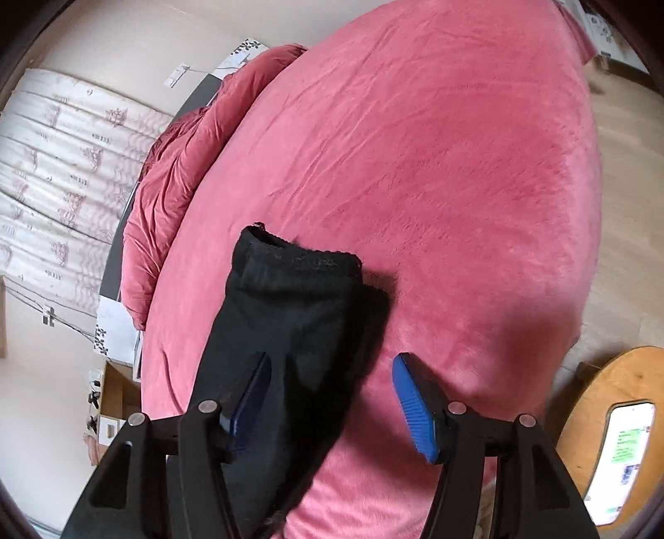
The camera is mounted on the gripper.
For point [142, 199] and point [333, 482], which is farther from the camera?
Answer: point [142, 199]
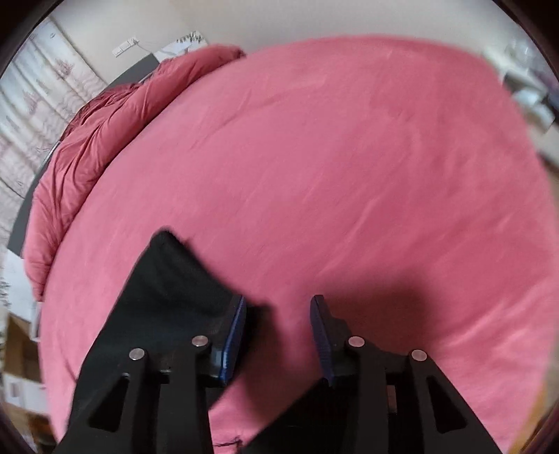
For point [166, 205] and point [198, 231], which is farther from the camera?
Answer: point [166, 205]
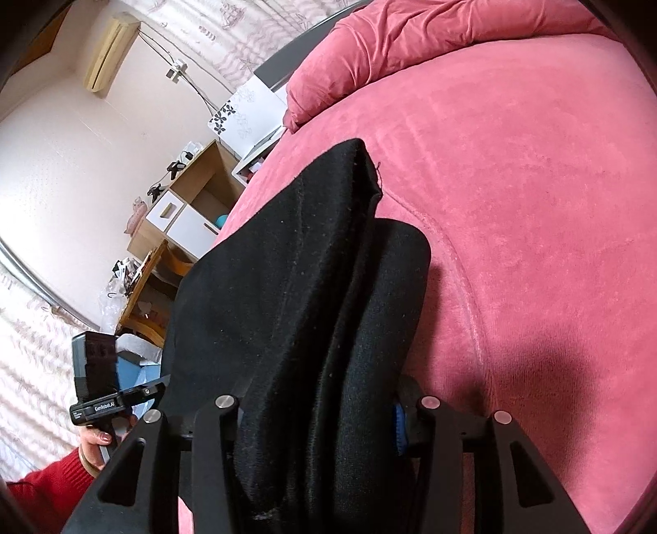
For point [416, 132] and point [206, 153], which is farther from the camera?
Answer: point [206, 153]
